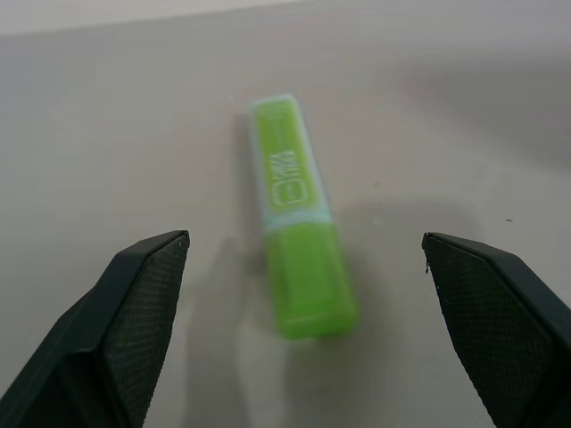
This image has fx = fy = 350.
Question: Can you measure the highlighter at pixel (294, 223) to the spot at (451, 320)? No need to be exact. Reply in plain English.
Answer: The distance separating the highlighter at pixel (294, 223) and the spot at (451, 320) is roughly 6 cm.

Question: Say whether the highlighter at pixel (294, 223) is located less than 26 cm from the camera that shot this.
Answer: yep

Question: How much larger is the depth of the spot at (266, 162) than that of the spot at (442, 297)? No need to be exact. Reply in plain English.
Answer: The spot at (266, 162) sits deeper in the scene than the spot at (442, 297), by 5 cm.

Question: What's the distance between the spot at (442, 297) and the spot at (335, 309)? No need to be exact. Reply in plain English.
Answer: A straight line from the spot at (442, 297) to the spot at (335, 309) would be 3 cm long.

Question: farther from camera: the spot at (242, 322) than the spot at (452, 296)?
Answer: yep

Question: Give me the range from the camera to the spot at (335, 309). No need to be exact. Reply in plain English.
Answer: The spot at (335, 309) lies at roughly 10 cm from the camera.

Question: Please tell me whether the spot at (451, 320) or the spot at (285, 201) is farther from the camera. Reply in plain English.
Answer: Of the pair the spot at (451, 320) and the spot at (285, 201), the one farther out is the spot at (285, 201).

